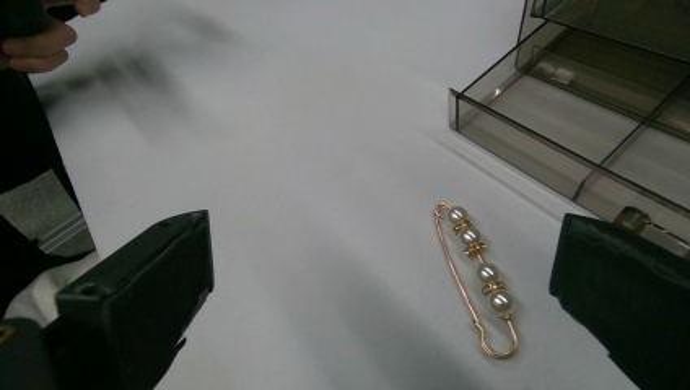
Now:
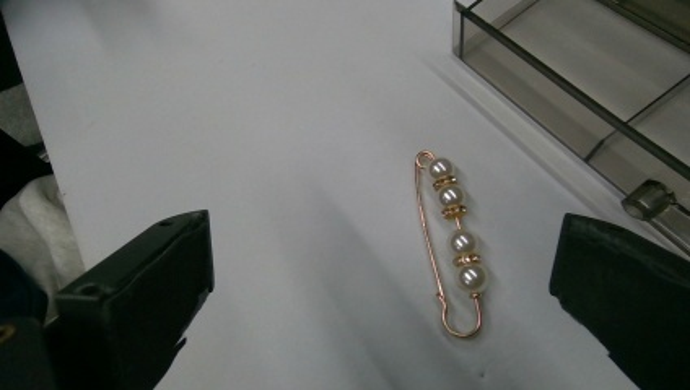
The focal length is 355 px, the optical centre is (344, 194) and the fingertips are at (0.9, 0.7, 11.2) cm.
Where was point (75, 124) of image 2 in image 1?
[117, 206]
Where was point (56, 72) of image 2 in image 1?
[98, 163]
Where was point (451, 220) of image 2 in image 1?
[474, 258]
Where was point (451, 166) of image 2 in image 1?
[466, 212]
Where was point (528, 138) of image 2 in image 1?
[523, 187]
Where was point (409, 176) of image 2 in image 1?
[430, 226]
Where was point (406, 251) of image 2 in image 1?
[433, 288]
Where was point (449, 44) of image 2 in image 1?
[446, 121]
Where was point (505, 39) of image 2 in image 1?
[493, 112]
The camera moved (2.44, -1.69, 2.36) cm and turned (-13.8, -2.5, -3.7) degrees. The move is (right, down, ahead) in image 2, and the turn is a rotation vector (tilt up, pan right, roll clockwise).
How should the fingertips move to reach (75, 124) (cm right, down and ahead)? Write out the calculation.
In image 1: (117, 206)
Lens distortion: small
Corrected for the turn = (117, 206) rotated by (13.8, 2.5, 3.7) degrees = (135, 106)
Parallax in x = 135 − 75 = 60 px
Pixels from centre = 135 − 344 = -209 px
Depth = (focal length × move right − pixels from centre × move ahead) ÷ parallax = (355 × 2.44 − (-209) × 2.36) ÷ 60 = (866.2 − (-493.24)) ÷ 60 = 1359.44 ÷ 60 = 22.7 cm
Right of the camera ≈ -17.4 cm
Down from the camera ≈ -4.6 cm
From the fingertips = (right, down, depth) − fingertips = (-17.4, -4.6, 22.7) − (0.9, 0.7, 11.2) = (-18.3, -5.3, 11.5) cm
Between the fingers? no
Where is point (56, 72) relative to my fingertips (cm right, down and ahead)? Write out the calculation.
In image 1: (98, 163)
Lens distortion: small
Corrected for the turn = (98, 163) rotated by (13.8, 2.5, 3.7) degrees = (113, 59)
Parallax in x = 113 − 56 = 57 px
Pixels from centre = 113 − 344 = -231 px
Depth = (focal length × move right − pixels from centre × move ahead) ÷ parallax = (355 × 2.44 − (-231) × 2.36) ÷ 57 = (866.2 − (-545.16)) ÷ 57 = 1411.36 ÷ 57 = 24.8 cm
Right of the camera ≈ -20.4 cm
Down from the camera ≈ -8.6 cm
From the fingertips = (right, down, depth) − fingertips = (-20.4, -8.6, 24.8) − (0.9, 0.7, 11.2) = (-21.3, -9.3, 13.6) cm
Between the fingers? no
